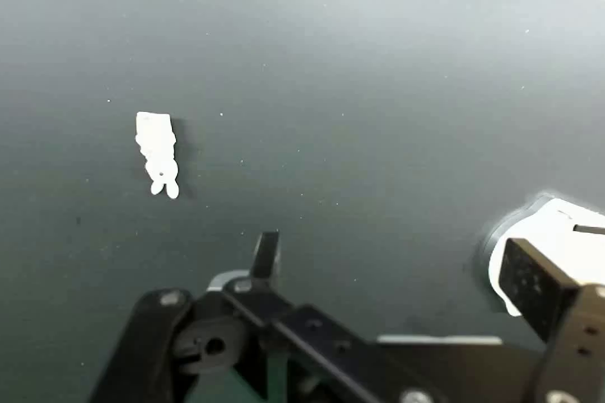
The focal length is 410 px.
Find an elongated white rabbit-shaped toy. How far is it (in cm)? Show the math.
Location: (157, 151)
Endpoints: (153, 113), (159, 192)
Size in pixels = √((159 − 153)² + (192 − 113)²) = 79 px
Actual size ≈ 9.4 cm
Depth = focal length × actual size / size in pixels = 410 × 9.4 / 79 = 48.8 cm
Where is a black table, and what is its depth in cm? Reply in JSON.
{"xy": [347, 139], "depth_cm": 51.4}
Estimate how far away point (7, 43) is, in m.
0.42
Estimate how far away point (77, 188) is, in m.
0.48
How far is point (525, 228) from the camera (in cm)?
58.1
